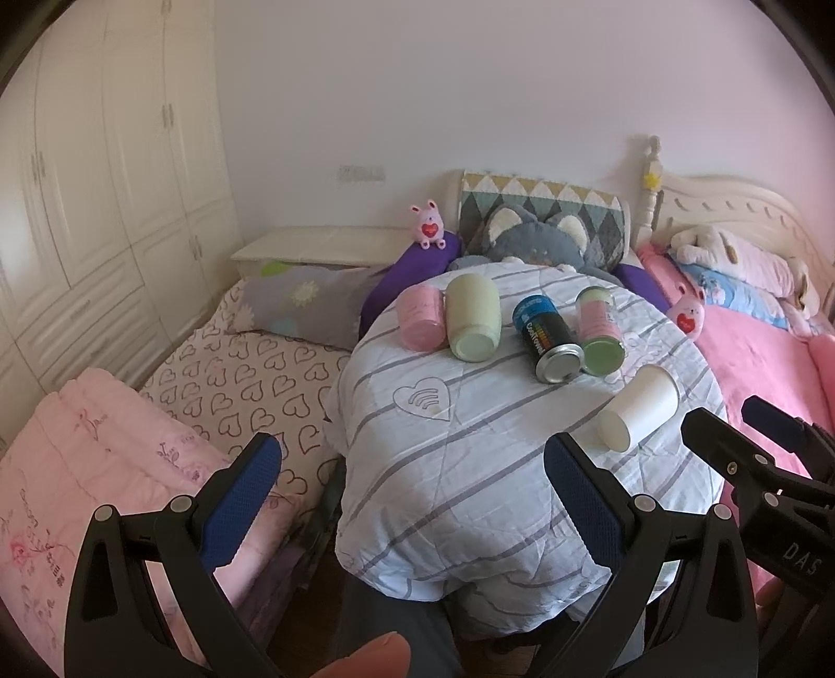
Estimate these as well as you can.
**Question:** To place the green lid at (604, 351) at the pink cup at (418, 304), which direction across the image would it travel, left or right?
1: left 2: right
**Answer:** 1: left

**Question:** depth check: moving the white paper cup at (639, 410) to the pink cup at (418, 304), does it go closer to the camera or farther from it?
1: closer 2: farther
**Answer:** 2: farther

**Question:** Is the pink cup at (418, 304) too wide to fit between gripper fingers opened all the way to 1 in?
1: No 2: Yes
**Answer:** 2: Yes

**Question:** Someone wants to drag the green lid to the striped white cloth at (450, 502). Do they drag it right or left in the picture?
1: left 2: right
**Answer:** 1: left

